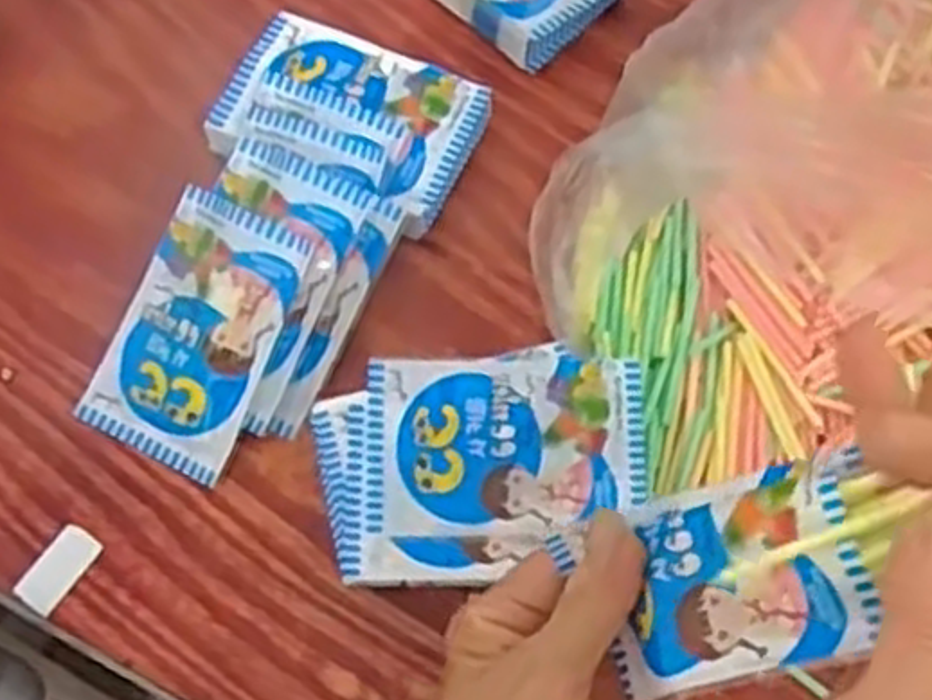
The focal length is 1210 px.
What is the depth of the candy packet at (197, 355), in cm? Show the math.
Edge pixels: (263, 217), (144, 455)
Real size ≈ 10.5 cm
Apparent size = √((263 − 144)² + (455 − 217)²) = 266 px
Distance from the camera = focal length × real size ÷ apparent size = 1210 × 10.5 ÷ 266 = 47.8 cm
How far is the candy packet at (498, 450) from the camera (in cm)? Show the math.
Edge pixels: (317, 464), (646, 464)
Real size ≈ 12.3 cm
Apparent size = 646 − 317 = 329 px
Distance from the camera = focal length × real size ÷ apparent size = 1210 × 12.3 ÷ 329 = 45.2 cm
